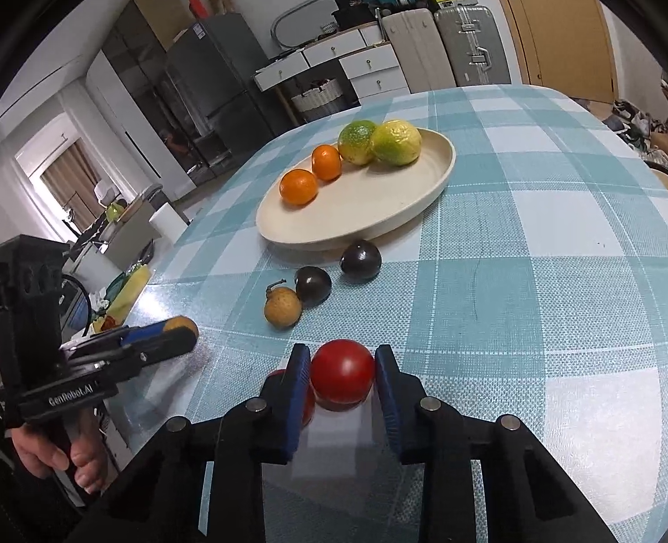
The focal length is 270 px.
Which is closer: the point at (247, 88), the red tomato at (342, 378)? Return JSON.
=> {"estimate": "red tomato at (342, 378)"}
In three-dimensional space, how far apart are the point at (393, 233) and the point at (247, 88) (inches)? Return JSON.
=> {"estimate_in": 81.9}
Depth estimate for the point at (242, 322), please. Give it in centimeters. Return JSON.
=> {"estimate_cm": 21.2}
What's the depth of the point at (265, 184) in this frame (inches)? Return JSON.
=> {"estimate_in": 16.2}
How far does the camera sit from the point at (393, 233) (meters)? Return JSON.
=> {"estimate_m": 0.204}
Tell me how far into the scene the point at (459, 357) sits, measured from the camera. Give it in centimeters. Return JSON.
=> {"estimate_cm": 12.2}
